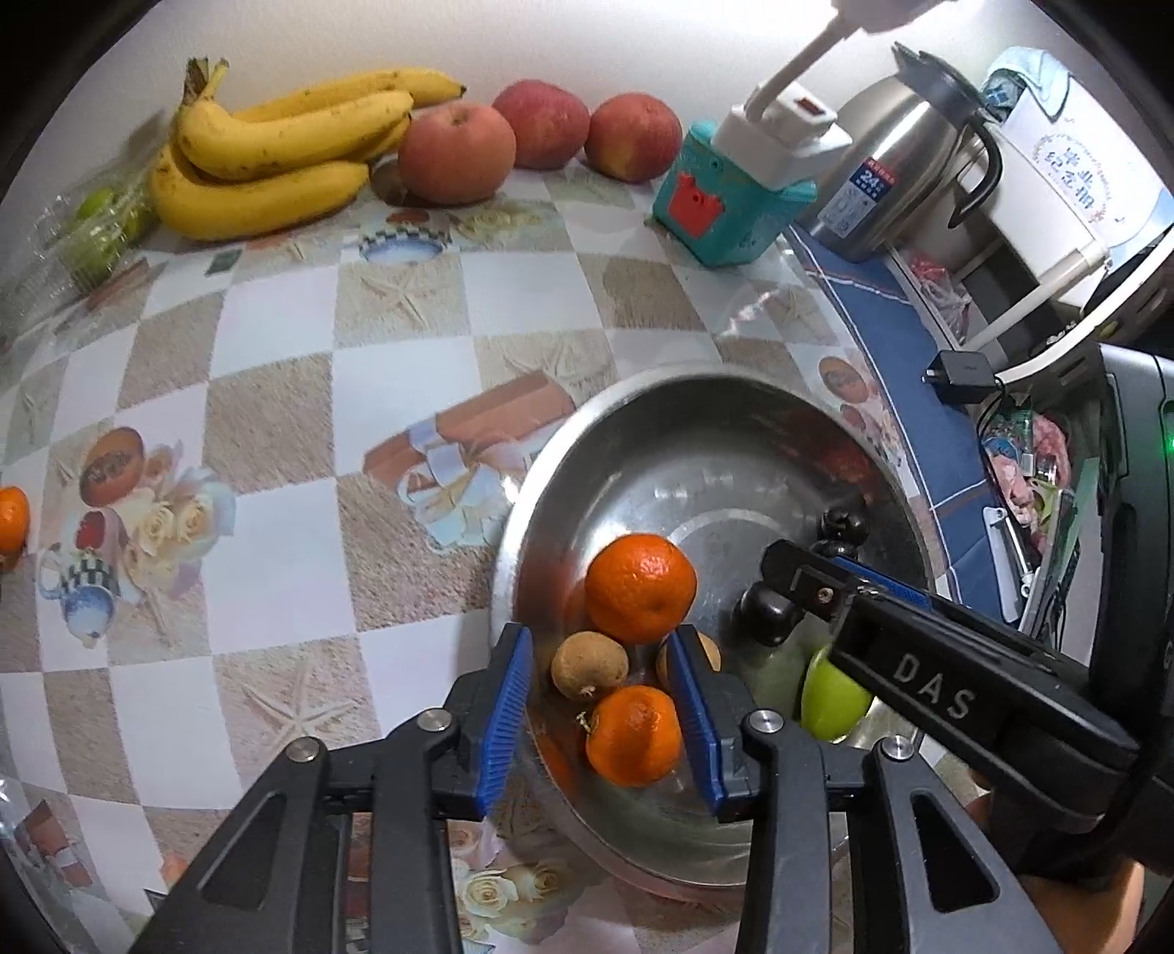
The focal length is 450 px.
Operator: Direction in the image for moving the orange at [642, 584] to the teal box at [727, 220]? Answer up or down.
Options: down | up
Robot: up
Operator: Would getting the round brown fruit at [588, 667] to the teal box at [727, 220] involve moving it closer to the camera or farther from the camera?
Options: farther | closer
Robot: farther
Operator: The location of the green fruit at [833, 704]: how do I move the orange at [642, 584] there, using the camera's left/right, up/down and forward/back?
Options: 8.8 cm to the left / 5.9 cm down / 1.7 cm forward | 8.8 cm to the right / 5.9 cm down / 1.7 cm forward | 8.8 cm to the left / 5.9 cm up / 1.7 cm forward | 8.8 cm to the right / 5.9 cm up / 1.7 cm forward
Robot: 8.8 cm to the right / 5.9 cm down / 1.7 cm forward
